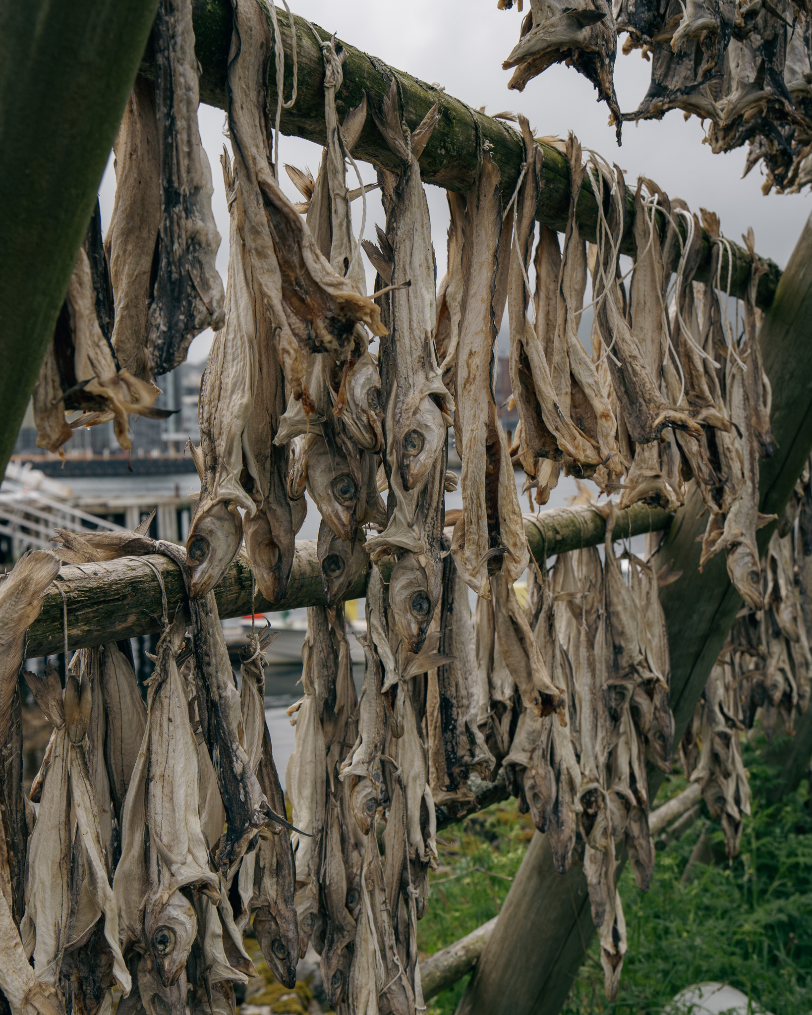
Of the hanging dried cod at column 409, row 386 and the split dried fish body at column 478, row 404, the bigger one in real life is the hanging dried cod.
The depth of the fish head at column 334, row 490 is 1.24 m.
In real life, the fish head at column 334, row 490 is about 0.13 m long.
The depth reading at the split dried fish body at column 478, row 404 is 1.36 m.
